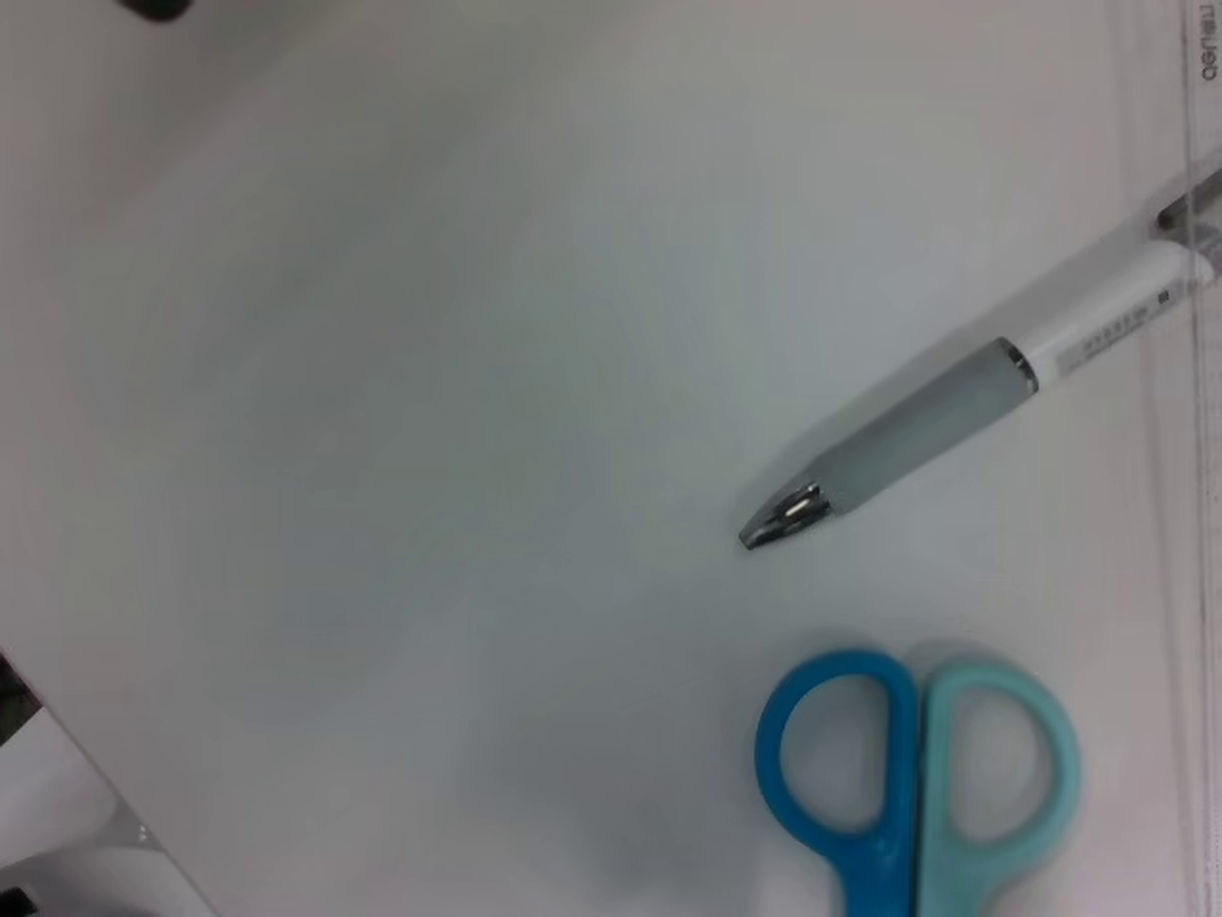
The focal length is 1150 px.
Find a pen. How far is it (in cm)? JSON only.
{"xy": [1012, 367], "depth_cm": 19.3}
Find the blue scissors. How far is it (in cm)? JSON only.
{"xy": [875, 860], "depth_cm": 19.3}
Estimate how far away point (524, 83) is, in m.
0.218
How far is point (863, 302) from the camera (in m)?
0.207
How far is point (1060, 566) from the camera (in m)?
0.199
